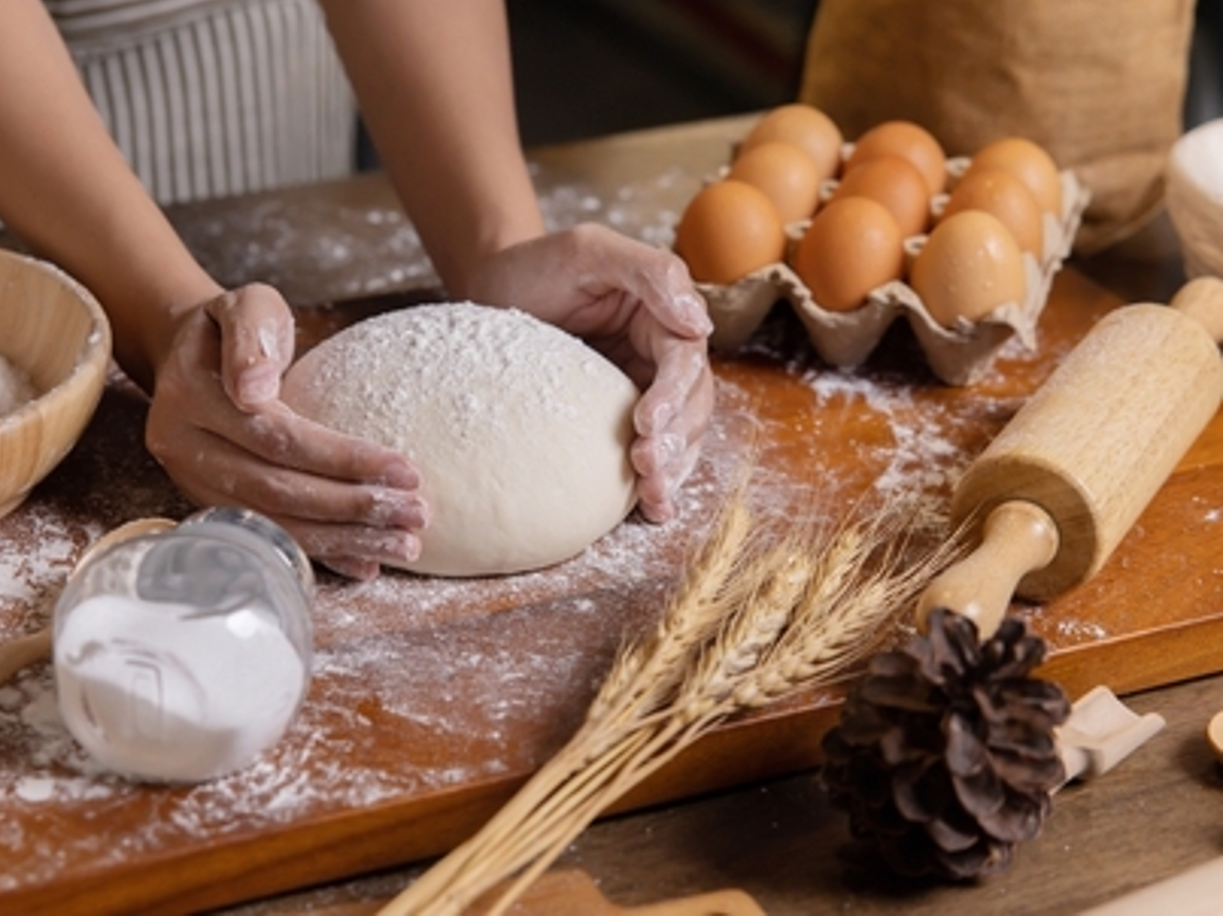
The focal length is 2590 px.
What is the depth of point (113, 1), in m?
1.513
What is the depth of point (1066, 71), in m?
1.374
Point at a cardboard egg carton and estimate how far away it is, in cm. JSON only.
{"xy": [899, 301], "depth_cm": 123.2}
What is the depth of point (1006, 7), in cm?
135.0
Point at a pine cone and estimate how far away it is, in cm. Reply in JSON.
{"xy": [948, 750], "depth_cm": 92.3}
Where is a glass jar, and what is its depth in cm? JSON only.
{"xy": [186, 647], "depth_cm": 93.5}
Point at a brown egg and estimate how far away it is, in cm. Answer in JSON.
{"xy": [969, 268], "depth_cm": 122.7}
